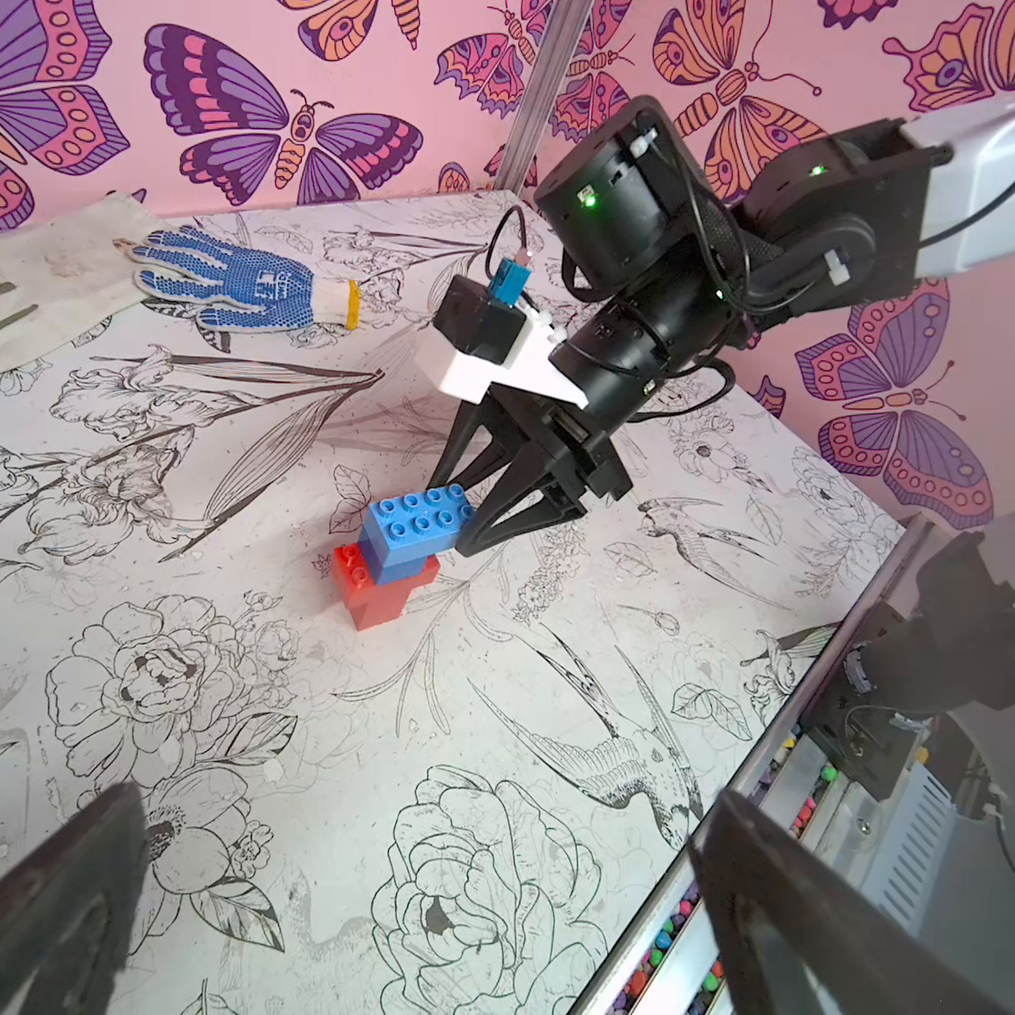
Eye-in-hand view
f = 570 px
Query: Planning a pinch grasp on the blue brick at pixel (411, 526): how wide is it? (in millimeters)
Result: The blue brick at pixel (411, 526) is roughly 37mm across.
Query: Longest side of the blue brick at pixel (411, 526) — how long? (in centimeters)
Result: The length of the blue brick at pixel (411, 526) is about 7.0cm.
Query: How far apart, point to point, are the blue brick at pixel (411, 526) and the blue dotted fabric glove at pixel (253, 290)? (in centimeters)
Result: A straight line from the blue brick at pixel (411, 526) to the blue dotted fabric glove at pixel (253, 290) would be 35.9cm long.
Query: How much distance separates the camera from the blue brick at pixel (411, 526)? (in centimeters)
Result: In camera coordinates, the blue brick at pixel (411, 526) has a depth of 33.1cm.
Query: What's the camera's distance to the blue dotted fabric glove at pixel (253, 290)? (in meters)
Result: The blue dotted fabric glove at pixel (253, 290) sits 0.571m from the camera.
